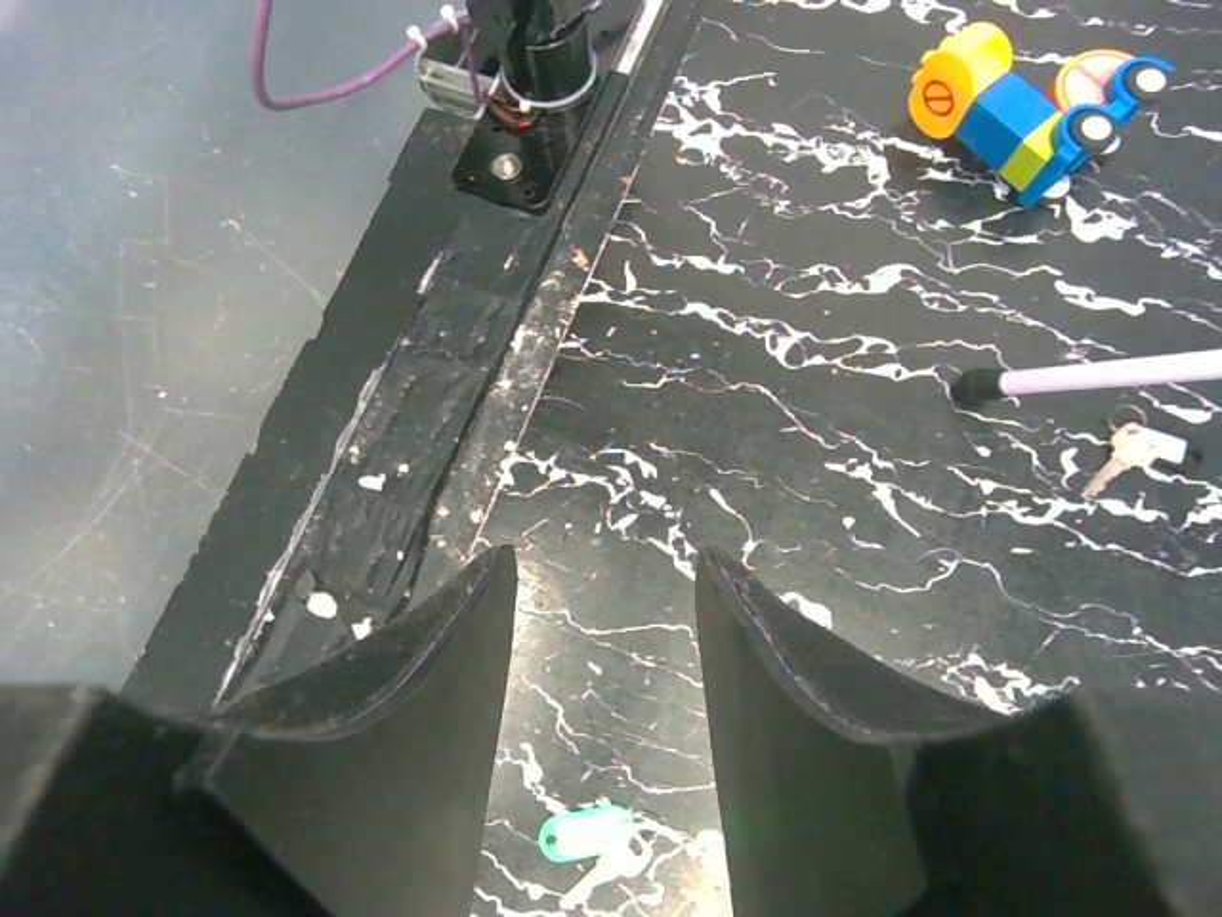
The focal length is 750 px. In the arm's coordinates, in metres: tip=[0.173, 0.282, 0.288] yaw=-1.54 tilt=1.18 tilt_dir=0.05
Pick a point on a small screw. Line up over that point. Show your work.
Small screw: at (506, 167)
Spot straight below the gripper: (628, 660)
Error right in the image ≈ -0.078 m
Error up in the image ≈ 0.319 m
Image right, in the arm's axes = (cos(yaw), sin(yaw)) = (cos(-1.54), sin(-1.54)) = (0.031, -1.000)
Image up, in the arm's axes = (-sin(yaw), cos(yaw)) = (1.000, 0.031)
Move = error right × image right + error up × image up = -0.078 × (0.031, -1.000) + 0.319 × (1.000, 0.031) = (0.317, 0.088) m
New position = tip + move = (0.173, 0.282) + (0.317, 0.088) = (0.490, 0.370) m
Distance to move = √(0.317² + 0.088²) = 0.329 m
Lined up already (within 0.02 m)? 0.329 ≥ 0.02, so no
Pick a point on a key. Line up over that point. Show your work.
Key: at (625, 860)
Spot straight below the gripper: (628, 660)
Error right in the image ≈ -0.001 m
Error up in the image ≈ -0.100 m
Image right, in the arm's axes = (cos(yaw), sin(yaw)) = (cos(-1.54), sin(-1.54)) = (0.031, -1.000)
Image up, in the arm's axes = (-sin(yaw), cos(yaw)) = (1.000, 0.031)
Move = error right × image right + error up × image up = -0.001 × (0.031, -1.000) + (-0.100) × (1.000, 0.031) = (-0.100, -0.002) m
New position = tip + move = (0.173, 0.282) + (-0.100, -0.002) = (0.073, 0.280) m
Distance to move = √((-0.100)² + (-0.002)²) = 0.100 m
Lined up already (within 0.02 m)? 0.100 ≥ 0.02, so no
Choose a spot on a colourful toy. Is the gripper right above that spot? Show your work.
Colourful toy: at (969, 96)
Spot straight below the gripper: (628, 660)
Error right in the image ≈ 0.210 m
Error up in the image ≈ 0.325 m
Image right, in the arm's axes = (cos(yaw), sin(yaw)) = (cos(-1.54), sin(-1.54)) = (0.031, -1.000)
Image up, in the arm's axes = (-sin(yaw), cos(yaw)) = (1.000, 0.031)
Move = error right × image right + error up × image up = 0.210 × (0.031, -1.000) + 0.325 × (1.000, 0.031) = (0.332, -0.200) m
New position = tip + move = (0.173, 0.282) + (0.332, -0.200) = (0.505, 0.082) m
Distance to move = √(0.332² + (-0.200)²) = 0.388 m
Lined up (within 0.02 m)? 0.388 ≥ 0.02, so no
